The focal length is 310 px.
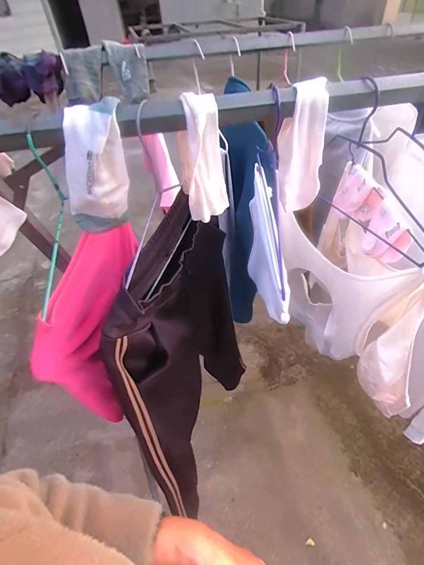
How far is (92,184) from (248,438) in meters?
1.336

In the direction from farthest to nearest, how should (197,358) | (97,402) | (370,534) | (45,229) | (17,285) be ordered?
(17,285), (370,534), (197,358), (45,229), (97,402)

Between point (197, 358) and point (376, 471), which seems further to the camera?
point (376, 471)

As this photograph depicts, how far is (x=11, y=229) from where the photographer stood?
41.8cm

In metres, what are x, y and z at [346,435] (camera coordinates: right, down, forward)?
(0.578, 0.660, 1.345)

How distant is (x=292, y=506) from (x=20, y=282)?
6.939ft

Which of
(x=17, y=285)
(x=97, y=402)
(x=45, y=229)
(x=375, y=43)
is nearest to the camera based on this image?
(x=97, y=402)

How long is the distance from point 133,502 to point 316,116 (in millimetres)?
510

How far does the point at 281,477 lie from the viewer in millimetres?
1271

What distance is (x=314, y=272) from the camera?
0.654m

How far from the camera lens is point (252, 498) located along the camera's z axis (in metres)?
1.212

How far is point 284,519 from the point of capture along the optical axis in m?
1.163

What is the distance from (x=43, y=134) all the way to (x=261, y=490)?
1.379m

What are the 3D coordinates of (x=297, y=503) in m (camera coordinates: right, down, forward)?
(0.328, 0.849, 1.201)

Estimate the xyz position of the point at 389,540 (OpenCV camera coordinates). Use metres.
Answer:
(0.618, 0.902, 1.091)

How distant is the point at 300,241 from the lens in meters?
0.649

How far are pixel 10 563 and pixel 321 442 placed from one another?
1417 millimetres

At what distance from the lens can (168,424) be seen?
2.354 feet

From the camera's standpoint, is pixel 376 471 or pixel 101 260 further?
pixel 376 471

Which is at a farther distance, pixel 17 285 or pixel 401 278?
pixel 17 285

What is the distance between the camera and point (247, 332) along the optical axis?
179.0 cm

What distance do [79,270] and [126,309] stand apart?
11.5 cm

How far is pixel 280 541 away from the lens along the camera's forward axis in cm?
111.2
